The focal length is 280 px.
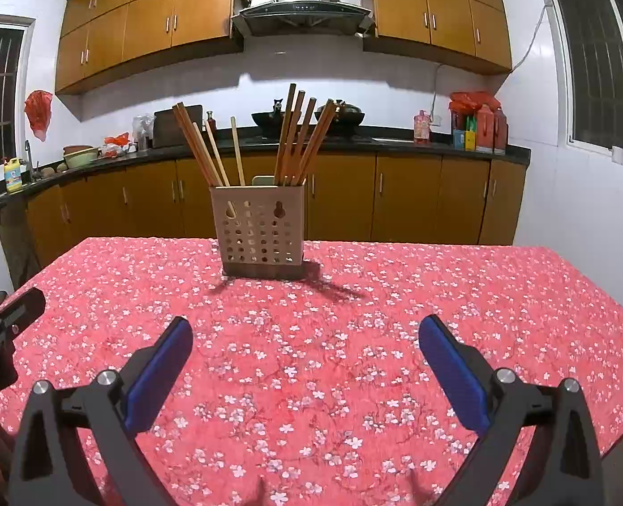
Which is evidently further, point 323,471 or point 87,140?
point 87,140

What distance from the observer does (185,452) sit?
163 millimetres

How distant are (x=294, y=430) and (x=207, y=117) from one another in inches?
83.14

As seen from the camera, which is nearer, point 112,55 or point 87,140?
point 112,55

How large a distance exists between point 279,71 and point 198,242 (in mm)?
1729

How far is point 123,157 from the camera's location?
1.524 m

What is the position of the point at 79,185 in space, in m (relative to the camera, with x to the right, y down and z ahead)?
(-1.554, -0.436, 1.318)

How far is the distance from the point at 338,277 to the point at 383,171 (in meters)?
1.211

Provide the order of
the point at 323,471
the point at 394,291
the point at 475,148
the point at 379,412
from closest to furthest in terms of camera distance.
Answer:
1. the point at 323,471
2. the point at 379,412
3. the point at 394,291
4. the point at 475,148

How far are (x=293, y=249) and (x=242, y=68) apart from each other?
6.238ft

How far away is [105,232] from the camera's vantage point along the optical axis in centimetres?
154.5

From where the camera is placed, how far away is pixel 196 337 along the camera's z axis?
11.56 inches

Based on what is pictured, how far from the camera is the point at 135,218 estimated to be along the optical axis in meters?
1.517

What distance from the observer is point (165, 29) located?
1.165 metres

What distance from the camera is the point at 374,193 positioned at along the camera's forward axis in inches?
60.17

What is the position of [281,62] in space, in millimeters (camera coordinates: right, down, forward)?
(-211, -1381, 1652)

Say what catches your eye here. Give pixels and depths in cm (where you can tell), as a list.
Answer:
- holder (259, 231): 39.0 cm
- worktop (509, 292): 37.4 cm
- chopsticks (294, 139)

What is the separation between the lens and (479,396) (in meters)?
0.063
